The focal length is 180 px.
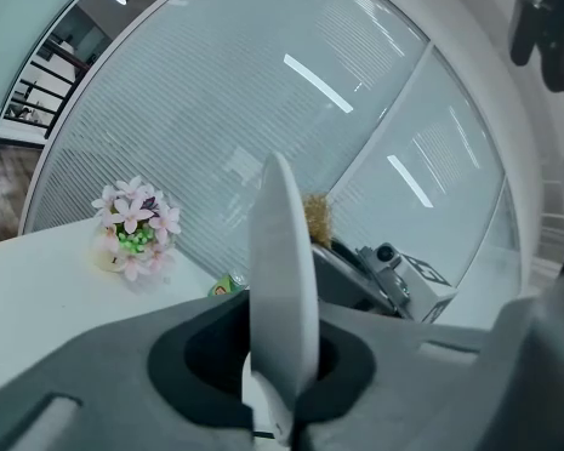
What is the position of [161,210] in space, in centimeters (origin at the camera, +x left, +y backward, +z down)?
(22.4, -29.8, -2.4)

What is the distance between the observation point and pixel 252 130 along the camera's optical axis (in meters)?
0.568

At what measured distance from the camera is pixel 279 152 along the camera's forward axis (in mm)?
601

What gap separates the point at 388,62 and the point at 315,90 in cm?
43.3

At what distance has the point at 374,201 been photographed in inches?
28.02

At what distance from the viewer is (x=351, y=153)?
646 mm

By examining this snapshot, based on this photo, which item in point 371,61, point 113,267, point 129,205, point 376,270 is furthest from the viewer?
point 371,61

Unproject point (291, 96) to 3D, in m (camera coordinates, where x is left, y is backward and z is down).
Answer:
(-0.047, -0.563, -0.458)

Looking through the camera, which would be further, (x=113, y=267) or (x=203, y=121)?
(x=203, y=121)

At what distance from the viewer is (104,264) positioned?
267mm

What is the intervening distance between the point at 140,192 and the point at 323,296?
13.48 inches

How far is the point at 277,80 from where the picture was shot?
0.540 metres

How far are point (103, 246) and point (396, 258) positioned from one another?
1.524ft

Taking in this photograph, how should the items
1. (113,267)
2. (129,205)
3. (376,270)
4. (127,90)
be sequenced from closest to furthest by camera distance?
(376,270) → (129,205) → (113,267) → (127,90)

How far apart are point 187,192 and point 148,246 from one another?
35.0cm

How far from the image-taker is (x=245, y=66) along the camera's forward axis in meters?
0.506

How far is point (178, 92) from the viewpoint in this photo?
48.4cm

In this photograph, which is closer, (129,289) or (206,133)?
(129,289)

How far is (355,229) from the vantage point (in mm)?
722

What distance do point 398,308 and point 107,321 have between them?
40.2 centimetres

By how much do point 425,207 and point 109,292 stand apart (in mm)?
1149

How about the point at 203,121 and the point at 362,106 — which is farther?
the point at 362,106

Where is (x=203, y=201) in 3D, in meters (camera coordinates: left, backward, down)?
(0.271, -0.589, -0.079)
